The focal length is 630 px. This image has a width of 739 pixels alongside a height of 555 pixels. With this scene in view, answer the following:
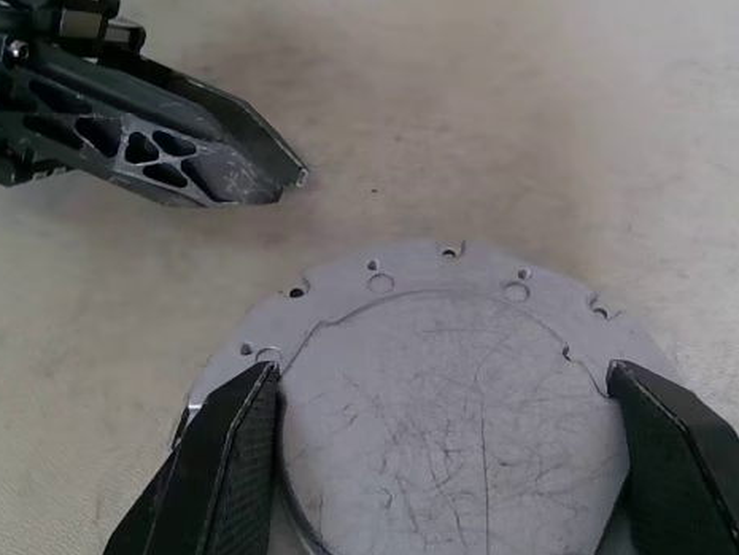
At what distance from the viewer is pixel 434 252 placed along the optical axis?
0.122 metres

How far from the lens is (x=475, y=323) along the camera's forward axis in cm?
10.9

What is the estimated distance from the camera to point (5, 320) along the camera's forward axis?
173 millimetres

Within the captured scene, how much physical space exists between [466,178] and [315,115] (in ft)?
0.202

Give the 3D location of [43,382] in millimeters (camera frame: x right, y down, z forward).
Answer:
(-83, 27, 159)

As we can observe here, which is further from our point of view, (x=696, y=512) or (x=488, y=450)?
(x=488, y=450)

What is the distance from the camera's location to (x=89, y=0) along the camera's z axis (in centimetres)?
16.2

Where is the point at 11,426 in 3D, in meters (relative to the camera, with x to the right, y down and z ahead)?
(-0.087, 0.036, 0.151)

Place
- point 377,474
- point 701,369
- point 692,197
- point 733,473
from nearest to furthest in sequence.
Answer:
point 733,473
point 377,474
point 701,369
point 692,197

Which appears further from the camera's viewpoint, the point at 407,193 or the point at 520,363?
the point at 407,193

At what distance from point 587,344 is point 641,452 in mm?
22

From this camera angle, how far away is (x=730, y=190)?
18.9 cm

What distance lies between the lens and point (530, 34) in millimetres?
251

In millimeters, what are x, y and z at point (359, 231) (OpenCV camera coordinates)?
(-3, -14, 187)

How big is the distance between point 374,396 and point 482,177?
11.8 cm

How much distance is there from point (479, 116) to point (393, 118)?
30 mm

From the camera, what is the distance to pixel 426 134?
0.707 ft

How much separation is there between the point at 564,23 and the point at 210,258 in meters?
0.175

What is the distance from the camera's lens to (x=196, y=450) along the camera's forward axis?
79mm

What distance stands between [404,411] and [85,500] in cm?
8.3

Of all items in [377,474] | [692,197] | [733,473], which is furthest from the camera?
[692,197]

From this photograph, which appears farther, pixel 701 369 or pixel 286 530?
pixel 701 369

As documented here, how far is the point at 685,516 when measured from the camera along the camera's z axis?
75 mm
